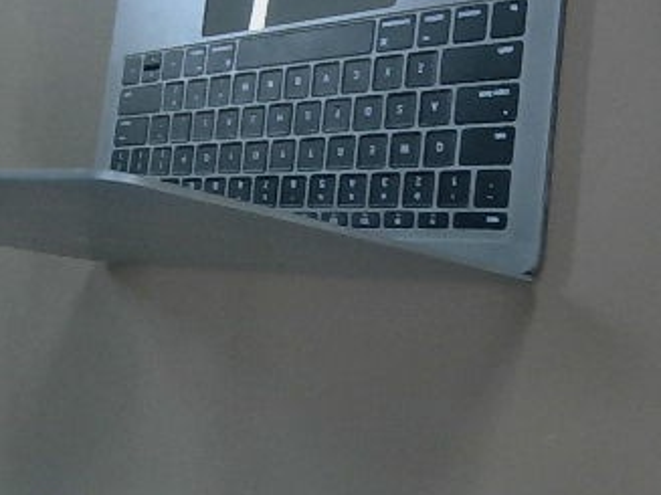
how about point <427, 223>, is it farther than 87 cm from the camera No
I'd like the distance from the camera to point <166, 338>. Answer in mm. It's roughly 522 mm from the lens.
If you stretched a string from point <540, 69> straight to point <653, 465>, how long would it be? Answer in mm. About 163 mm apart.
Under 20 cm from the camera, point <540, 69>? No
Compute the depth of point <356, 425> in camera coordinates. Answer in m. Around 0.429 m.
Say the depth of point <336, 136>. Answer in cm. Estimated at 44.8 cm.
